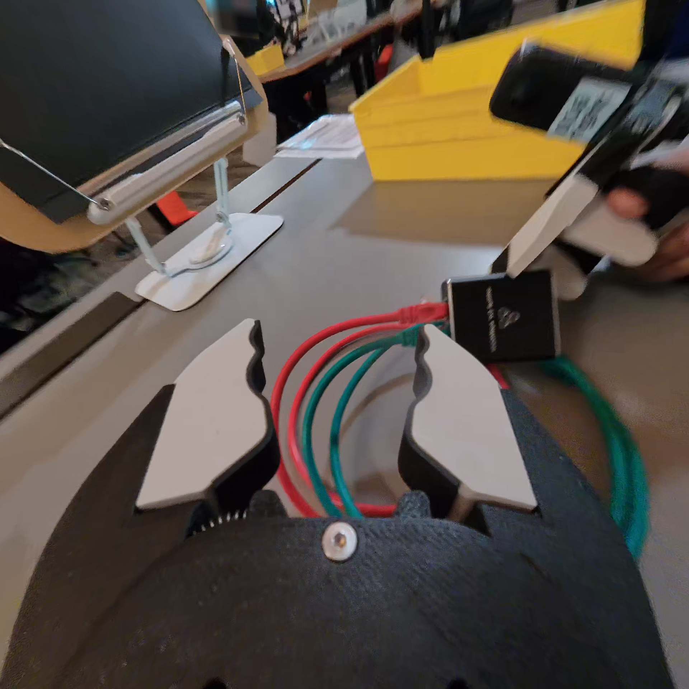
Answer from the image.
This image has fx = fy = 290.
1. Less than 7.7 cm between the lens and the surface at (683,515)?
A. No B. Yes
A
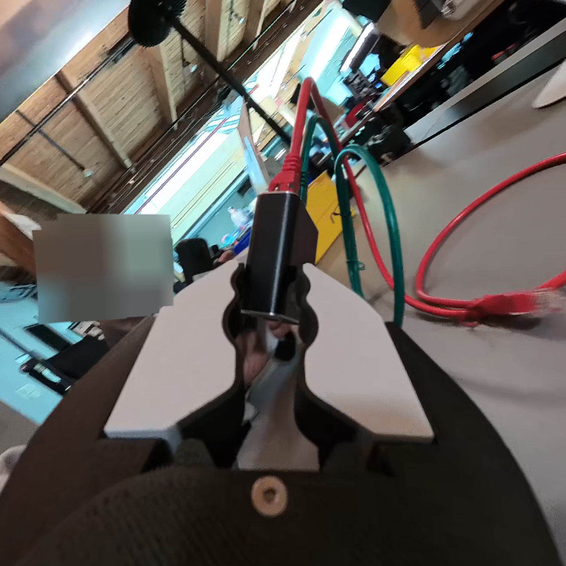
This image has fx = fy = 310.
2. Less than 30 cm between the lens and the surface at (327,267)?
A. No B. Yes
A
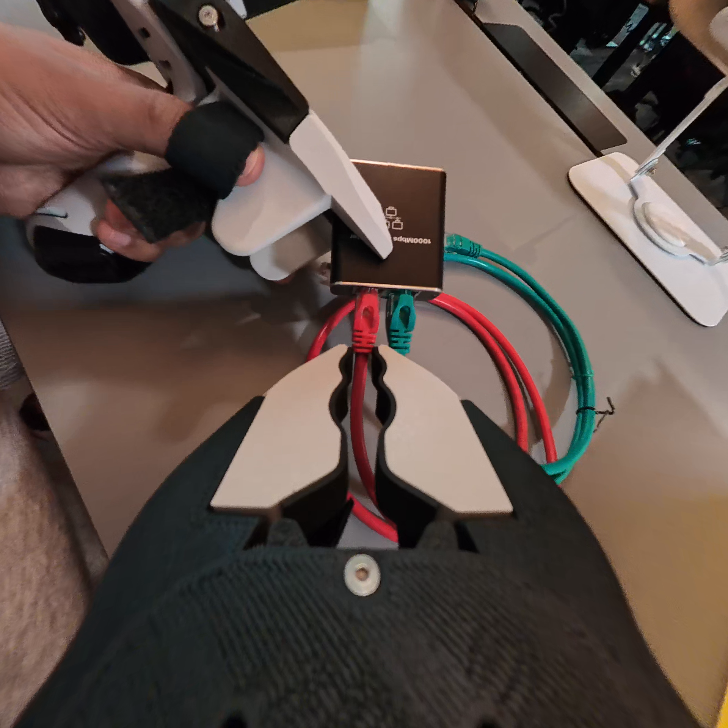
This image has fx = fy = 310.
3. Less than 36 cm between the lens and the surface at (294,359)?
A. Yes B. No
A
